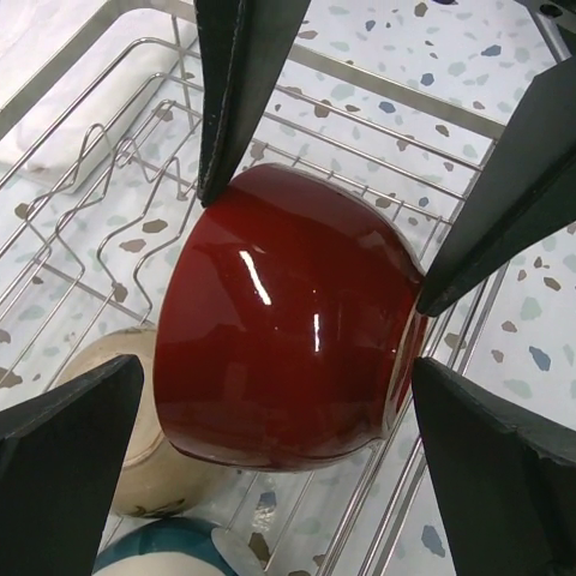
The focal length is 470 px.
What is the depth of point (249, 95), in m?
0.11
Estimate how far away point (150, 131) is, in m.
0.41
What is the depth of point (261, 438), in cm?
13.2
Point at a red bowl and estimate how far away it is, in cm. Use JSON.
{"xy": [292, 329], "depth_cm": 12.5}
